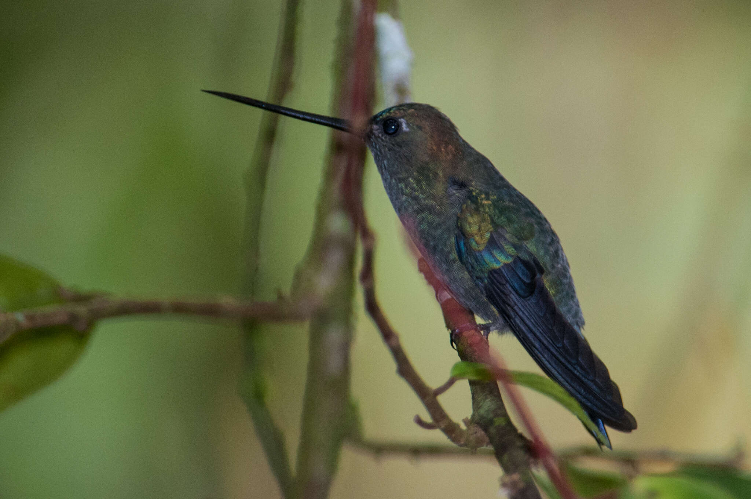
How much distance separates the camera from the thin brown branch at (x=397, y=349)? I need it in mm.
194 mm
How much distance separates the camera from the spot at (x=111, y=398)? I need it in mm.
273 mm
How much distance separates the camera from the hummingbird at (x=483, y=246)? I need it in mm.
196 mm
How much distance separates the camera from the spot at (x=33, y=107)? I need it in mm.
271 mm
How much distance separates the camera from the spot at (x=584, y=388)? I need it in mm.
166 mm
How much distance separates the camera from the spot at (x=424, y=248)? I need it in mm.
207 mm
